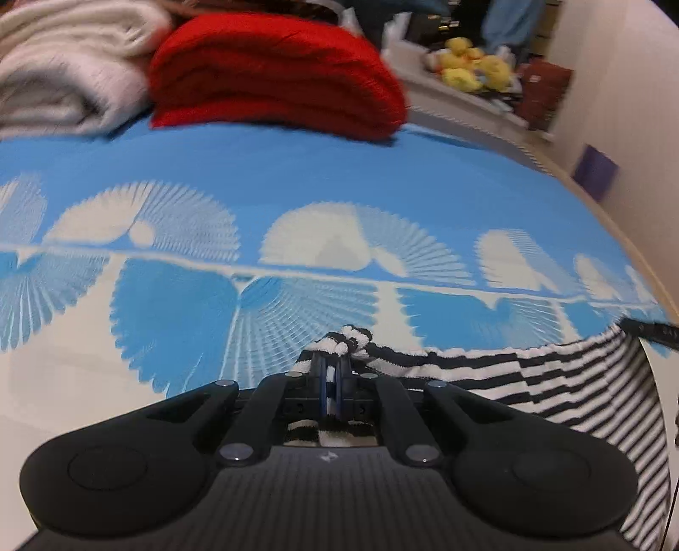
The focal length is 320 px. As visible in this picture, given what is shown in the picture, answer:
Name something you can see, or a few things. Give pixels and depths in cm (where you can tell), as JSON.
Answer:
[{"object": "blue-and-cream bedspread", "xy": [298, 169], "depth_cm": 48.9}, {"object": "black-and-white striped garment", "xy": [530, 381]}]

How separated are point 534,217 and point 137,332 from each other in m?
0.766

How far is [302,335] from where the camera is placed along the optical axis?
266 millimetres

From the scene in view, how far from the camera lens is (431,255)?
0.396 m

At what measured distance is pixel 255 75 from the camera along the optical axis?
502mm

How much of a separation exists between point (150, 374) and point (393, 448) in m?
0.215

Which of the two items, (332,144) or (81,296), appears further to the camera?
(332,144)

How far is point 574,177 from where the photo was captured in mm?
1073

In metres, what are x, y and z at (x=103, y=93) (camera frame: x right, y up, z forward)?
(-0.447, 0.372, 0.403)

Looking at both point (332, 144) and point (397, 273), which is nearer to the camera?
point (397, 273)

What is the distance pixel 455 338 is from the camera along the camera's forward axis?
0.303m

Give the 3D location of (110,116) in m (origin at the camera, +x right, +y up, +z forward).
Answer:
(-0.446, 0.338, 0.447)

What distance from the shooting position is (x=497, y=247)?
0.457 metres

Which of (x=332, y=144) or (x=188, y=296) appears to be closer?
(x=188, y=296)

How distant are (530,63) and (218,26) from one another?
1.516 m

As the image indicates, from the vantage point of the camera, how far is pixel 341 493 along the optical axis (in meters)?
0.050

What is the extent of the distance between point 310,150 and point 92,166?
405mm

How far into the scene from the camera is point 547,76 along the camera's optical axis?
37.65 inches
